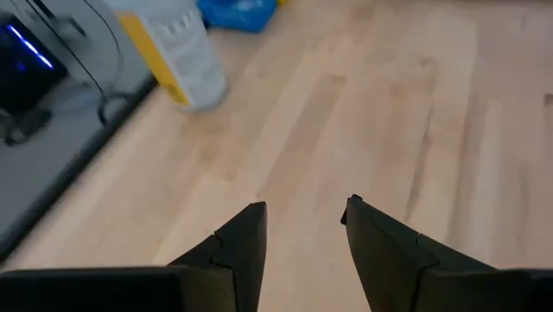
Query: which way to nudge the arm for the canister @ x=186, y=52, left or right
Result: left
